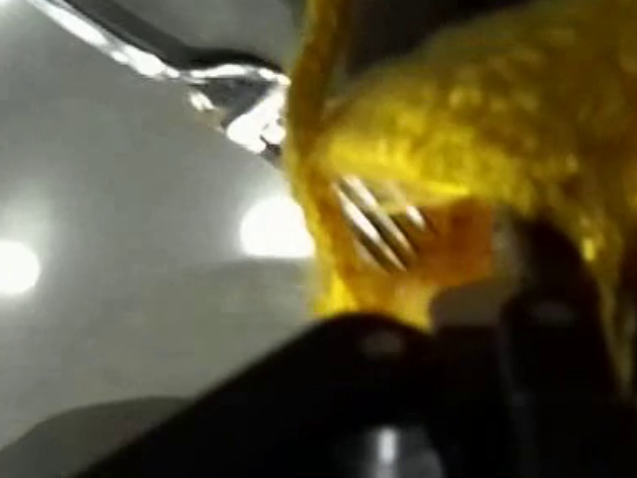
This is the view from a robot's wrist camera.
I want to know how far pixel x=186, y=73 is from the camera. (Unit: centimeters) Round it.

Around 29 centimeters.

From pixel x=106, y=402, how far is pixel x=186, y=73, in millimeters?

Best guess: 136 millimeters.

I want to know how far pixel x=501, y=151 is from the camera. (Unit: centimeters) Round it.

About 16 centimeters.

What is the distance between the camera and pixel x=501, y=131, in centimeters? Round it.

Somewhere near 16 centimeters.

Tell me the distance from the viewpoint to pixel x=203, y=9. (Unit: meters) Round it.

0.27 meters or so.

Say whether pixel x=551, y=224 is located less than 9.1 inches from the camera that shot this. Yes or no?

yes

